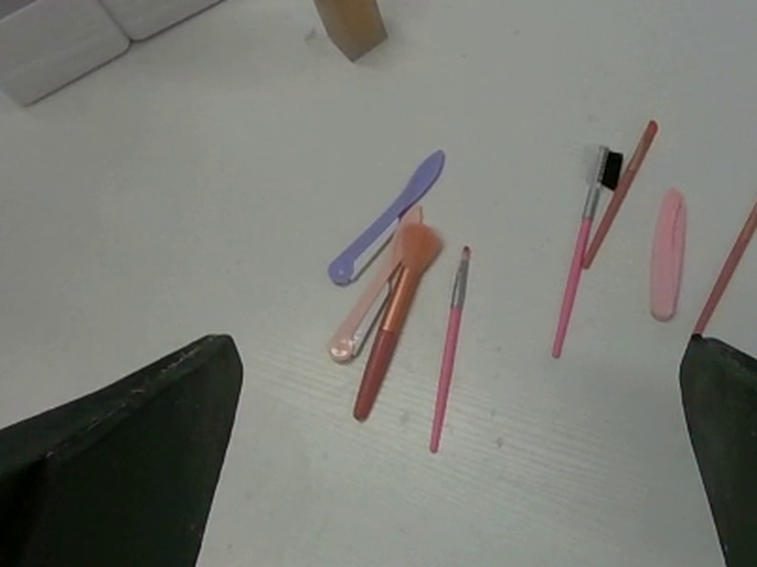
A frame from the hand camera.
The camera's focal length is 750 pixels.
end effector advance needed to reach the loose sticks at [396, 317] - 6 in
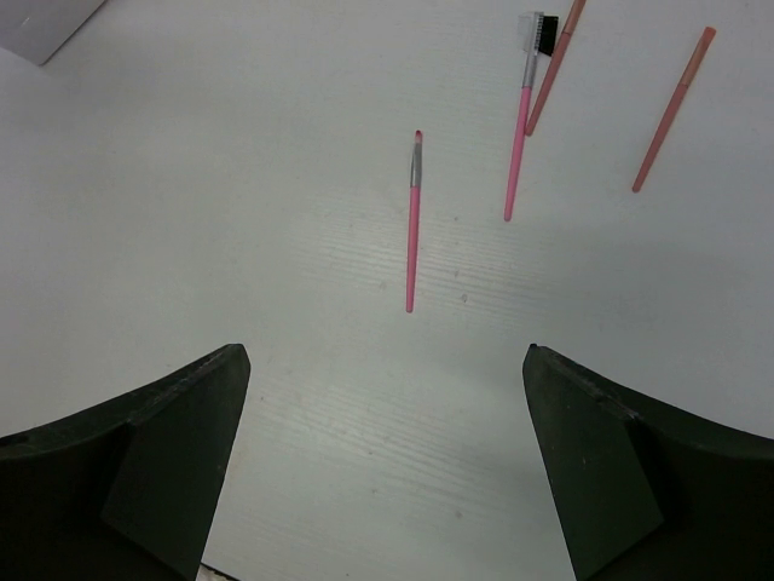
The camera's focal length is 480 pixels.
end effector advance needed to reach the thin orange stick at [556, 67] - 8 in
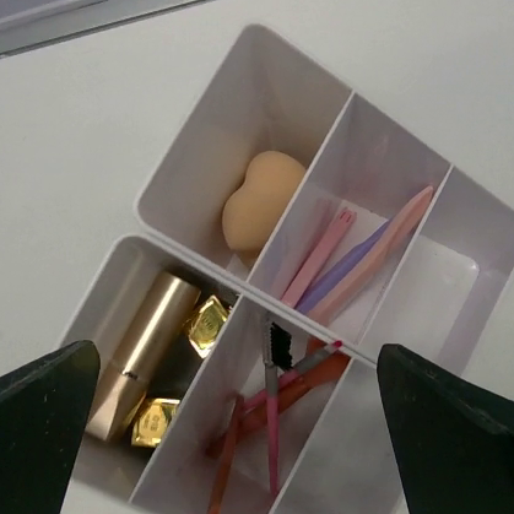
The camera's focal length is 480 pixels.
end effector advance needed to reach the beige sponge at [260, 199] - 4 in
